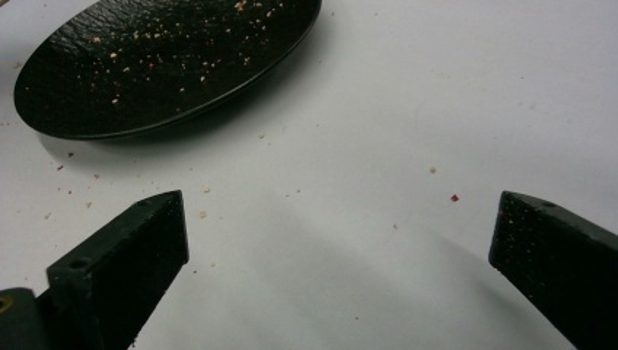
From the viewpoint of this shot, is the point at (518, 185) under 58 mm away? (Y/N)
N
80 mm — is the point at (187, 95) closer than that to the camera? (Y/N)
N
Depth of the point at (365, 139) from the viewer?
Depth: 152 mm.
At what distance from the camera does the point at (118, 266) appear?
I'd estimate 62 mm.
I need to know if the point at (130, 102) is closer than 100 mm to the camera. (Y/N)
N
